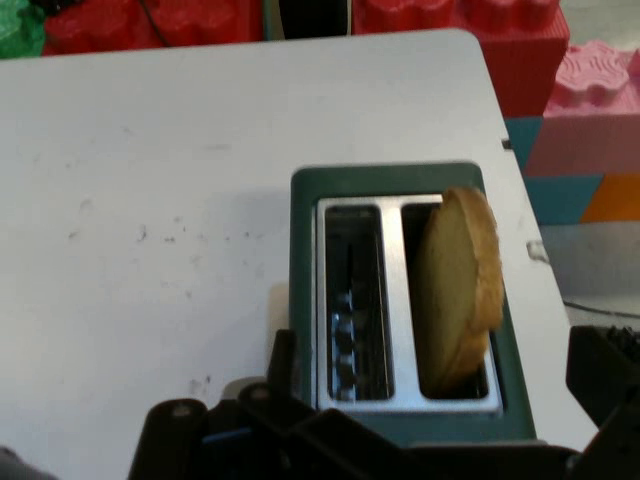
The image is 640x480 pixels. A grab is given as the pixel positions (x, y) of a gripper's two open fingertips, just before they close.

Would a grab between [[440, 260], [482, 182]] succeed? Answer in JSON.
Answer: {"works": false, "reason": "slips"}

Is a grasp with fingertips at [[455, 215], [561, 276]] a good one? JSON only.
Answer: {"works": false, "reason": "finger_hits_object"}

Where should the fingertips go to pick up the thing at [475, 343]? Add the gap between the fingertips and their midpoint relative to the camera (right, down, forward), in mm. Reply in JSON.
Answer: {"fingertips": [[434, 267], [509, 265]], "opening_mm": 40, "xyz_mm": [83, 15, 333]}

